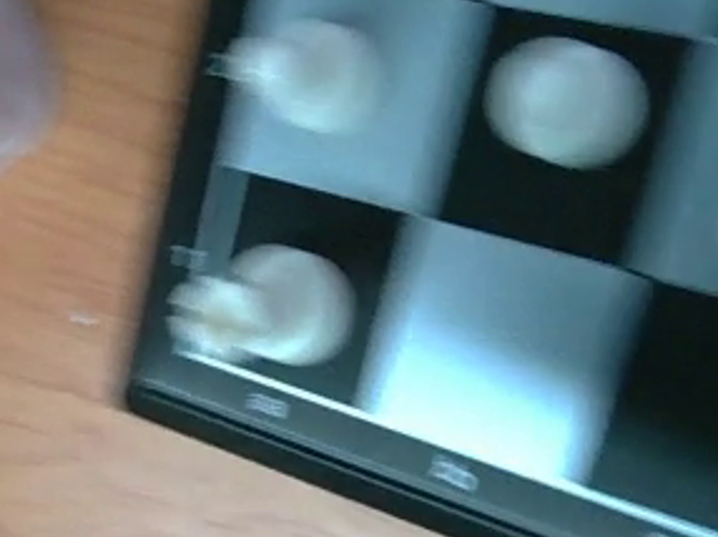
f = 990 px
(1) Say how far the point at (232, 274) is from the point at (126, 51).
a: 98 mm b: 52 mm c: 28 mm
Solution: b
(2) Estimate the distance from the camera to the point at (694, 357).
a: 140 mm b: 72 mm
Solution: a
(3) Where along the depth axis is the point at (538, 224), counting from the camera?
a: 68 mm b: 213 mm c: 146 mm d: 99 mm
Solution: c
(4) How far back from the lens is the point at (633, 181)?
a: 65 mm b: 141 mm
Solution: b
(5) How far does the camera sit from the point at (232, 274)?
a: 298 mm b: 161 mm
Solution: b
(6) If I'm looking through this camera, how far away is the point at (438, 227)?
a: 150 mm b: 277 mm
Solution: a
